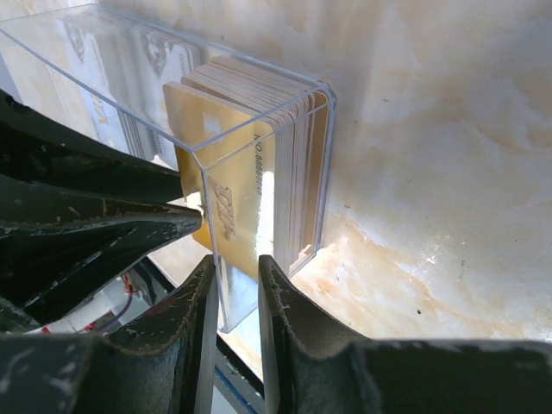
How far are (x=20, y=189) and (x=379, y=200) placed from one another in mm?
122

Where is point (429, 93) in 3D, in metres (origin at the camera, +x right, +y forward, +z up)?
(0.045, 0.113, 0.033)

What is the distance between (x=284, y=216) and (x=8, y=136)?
102mm

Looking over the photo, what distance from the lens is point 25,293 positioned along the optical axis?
12.7 cm

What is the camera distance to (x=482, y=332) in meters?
0.142

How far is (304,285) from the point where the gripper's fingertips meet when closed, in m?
0.079

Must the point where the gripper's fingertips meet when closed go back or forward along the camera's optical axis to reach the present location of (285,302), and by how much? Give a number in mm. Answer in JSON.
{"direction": "back", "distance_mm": 53}

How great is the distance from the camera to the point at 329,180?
0.529ft

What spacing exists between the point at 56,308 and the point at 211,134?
0.094m

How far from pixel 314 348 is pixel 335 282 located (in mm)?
133

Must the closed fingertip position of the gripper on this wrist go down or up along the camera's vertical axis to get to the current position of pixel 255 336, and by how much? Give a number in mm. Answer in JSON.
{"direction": "down", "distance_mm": 90}

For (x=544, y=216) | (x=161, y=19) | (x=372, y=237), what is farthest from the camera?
(x=161, y=19)

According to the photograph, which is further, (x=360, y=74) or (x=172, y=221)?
(x=172, y=221)

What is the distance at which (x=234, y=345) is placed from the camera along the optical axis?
373 millimetres

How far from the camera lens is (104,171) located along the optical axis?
0.149 metres

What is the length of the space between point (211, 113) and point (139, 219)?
1.91 inches

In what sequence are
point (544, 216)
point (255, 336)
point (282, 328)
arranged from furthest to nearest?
1. point (255, 336)
2. point (544, 216)
3. point (282, 328)

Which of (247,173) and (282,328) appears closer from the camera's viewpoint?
(282,328)

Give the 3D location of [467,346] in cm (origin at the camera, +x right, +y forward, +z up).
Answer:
(1.7, 3.5, -1.3)

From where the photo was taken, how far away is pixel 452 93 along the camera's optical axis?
10.8cm

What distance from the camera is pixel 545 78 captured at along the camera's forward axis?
92 mm

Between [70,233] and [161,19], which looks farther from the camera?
[161,19]

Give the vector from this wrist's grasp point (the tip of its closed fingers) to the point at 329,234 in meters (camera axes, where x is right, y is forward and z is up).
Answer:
(0.039, 0.031, 0.009)

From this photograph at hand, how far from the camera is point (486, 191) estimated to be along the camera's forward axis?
0.379 ft

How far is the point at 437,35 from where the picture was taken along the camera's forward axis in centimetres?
10.4

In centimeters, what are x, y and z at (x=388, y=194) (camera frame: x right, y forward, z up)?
(4.2, 14.2, 0.5)

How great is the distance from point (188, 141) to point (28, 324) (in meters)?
0.091
